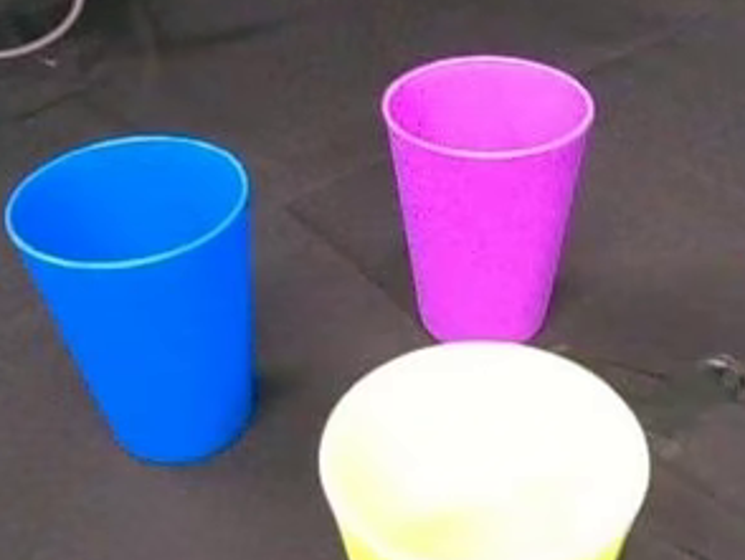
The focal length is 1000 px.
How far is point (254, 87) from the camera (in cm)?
48.7
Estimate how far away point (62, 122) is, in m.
0.462
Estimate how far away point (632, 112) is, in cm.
46.5
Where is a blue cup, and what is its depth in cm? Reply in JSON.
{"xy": [127, 229], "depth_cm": 29.8}
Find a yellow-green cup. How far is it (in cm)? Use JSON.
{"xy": [482, 459], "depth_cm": 23.1}
